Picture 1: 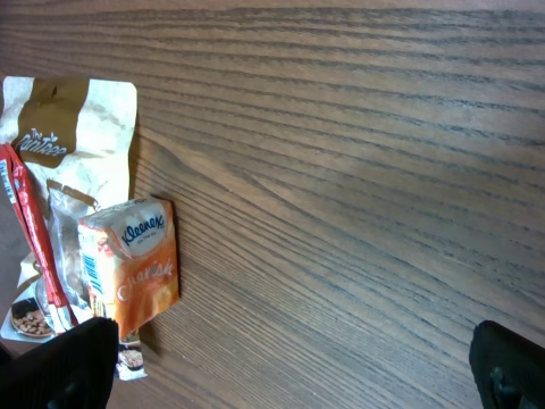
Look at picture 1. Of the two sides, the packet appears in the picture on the left.
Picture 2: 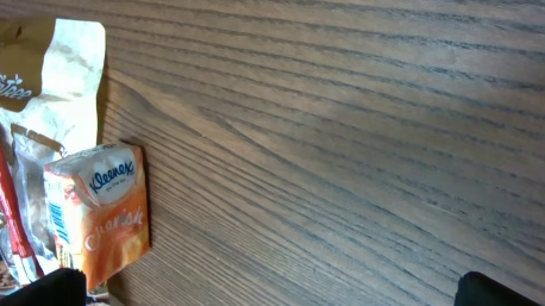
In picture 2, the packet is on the left.
